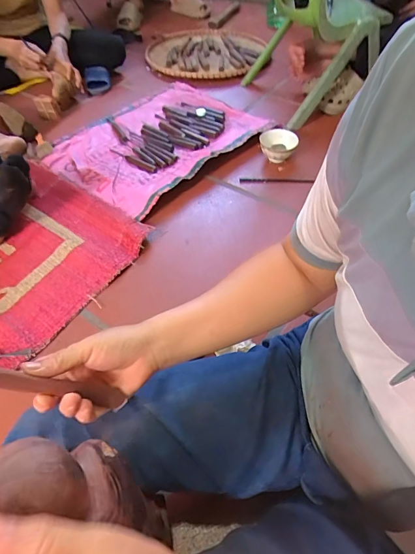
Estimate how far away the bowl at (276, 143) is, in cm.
107.0
